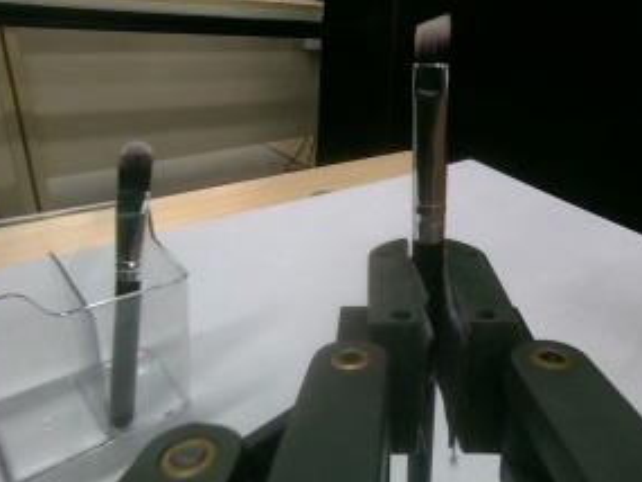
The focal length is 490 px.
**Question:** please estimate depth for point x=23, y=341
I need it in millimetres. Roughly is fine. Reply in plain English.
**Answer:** Somewhere near 196 millimetres.

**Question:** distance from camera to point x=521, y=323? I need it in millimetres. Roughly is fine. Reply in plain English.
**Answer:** About 74 millimetres from the camera.

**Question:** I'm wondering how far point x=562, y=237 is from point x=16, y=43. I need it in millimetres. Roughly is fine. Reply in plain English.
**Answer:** Estimated: 1317 millimetres.

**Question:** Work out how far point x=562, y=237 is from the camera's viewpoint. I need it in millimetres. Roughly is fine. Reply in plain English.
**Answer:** Roughly 506 millimetres.

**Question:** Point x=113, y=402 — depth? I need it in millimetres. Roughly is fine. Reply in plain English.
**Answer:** It's about 237 millimetres away.

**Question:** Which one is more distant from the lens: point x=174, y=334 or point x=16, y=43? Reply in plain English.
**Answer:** My answer is point x=16, y=43.

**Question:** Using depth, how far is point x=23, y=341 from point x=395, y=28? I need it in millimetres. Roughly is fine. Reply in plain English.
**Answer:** The distance is about 1449 millimetres.

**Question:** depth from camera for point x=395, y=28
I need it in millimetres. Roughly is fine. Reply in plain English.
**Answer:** Its depth is about 1437 millimetres.

